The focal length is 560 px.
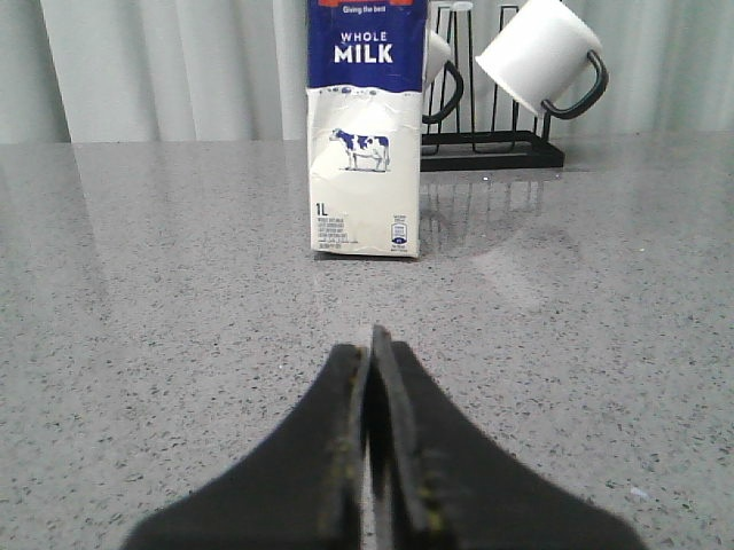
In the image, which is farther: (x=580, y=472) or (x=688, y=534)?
(x=580, y=472)

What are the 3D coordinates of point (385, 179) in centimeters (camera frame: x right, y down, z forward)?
(1.2, -4.5, 36.0)

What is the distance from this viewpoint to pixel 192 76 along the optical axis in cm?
73.8

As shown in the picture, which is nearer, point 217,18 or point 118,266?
point 118,266

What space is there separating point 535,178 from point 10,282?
17.78 inches

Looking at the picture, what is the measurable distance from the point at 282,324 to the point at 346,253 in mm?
91

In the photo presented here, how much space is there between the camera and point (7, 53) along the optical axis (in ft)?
2.413

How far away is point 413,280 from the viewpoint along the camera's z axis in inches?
14.04

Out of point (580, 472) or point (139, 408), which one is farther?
point (139, 408)

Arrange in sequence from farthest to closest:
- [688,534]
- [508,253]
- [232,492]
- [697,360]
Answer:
[508,253] > [697,360] > [688,534] > [232,492]

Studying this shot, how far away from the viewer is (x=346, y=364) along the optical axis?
0.347 feet

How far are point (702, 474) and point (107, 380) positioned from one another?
0.825ft

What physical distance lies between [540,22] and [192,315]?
40.9 cm

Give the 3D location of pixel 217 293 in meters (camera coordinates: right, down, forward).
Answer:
(-0.093, 0.027, 0.346)

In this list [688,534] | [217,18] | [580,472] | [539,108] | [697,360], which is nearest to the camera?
[688,534]

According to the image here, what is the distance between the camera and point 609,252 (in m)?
0.387

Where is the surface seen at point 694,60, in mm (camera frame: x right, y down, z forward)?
(423, -246, 735)

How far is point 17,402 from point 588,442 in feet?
0.804

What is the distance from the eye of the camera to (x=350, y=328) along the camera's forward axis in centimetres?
30.4

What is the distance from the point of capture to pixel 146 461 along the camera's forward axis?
21.8cm

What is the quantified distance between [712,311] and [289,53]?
1.897 ft

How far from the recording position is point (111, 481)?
209 millimetres

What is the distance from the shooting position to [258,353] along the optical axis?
0.284 metres
